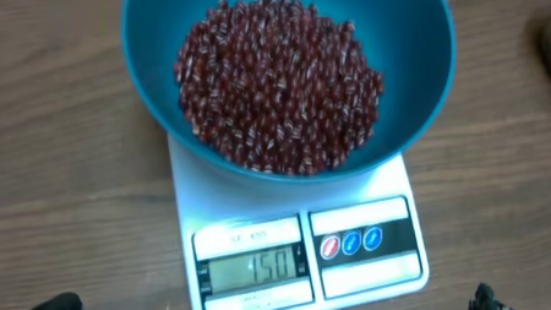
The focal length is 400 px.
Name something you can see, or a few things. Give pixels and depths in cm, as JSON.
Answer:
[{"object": "scale", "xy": [374, 276], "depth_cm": 24.9}, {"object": "bowl", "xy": [420, 31], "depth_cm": 22.9}, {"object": "beans", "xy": [279, 85], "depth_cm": 24.1}]

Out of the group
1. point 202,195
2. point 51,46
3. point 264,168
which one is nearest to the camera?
point 264,168

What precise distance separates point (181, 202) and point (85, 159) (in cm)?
8.1

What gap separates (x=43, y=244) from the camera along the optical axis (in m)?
0.251

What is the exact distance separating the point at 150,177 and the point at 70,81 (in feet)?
0.310

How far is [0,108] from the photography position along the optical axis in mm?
280

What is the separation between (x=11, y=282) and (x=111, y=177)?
87mm

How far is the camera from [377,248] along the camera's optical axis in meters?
0.253

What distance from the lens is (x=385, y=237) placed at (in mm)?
255

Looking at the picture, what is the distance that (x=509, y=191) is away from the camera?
297mm

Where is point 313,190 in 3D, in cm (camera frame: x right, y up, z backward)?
(2.5, -2.3, -25.7)

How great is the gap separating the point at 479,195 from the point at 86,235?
27.8 cm

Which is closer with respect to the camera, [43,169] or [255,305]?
[255,305]

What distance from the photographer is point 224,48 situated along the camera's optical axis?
0.249m

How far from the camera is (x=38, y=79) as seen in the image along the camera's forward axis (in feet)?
0.953

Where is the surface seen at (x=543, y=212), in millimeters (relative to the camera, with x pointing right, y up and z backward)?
(204, -44, -293)

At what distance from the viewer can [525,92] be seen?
329mm

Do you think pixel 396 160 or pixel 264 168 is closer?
pixel 264 168
